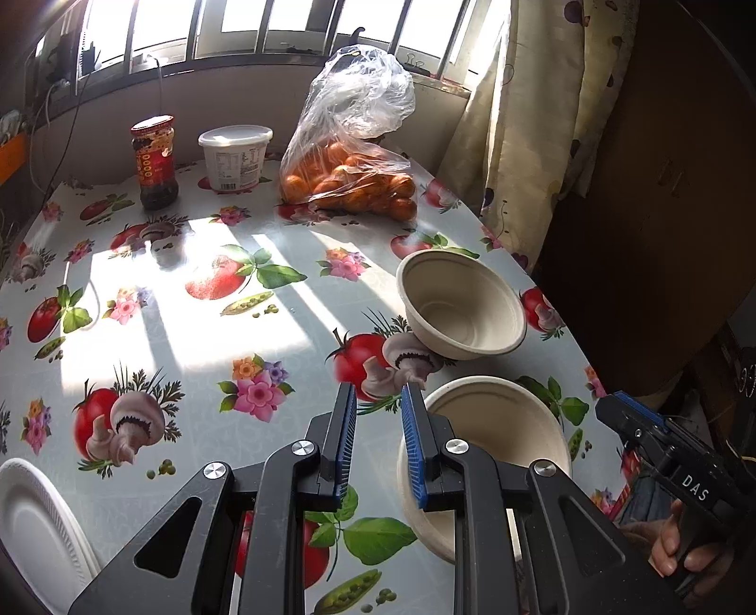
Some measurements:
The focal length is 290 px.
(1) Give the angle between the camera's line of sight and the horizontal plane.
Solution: 46 degrees
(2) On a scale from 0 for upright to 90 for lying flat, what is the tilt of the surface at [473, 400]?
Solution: 38 degrees
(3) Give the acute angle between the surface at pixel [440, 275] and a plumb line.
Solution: 32 degrees
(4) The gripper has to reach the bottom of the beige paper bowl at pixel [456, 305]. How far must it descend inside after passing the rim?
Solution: 0.047 meters
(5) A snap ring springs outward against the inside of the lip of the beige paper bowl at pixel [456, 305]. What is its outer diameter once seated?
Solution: 0.122 meters
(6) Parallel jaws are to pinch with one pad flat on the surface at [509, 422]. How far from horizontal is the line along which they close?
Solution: 32 degrees
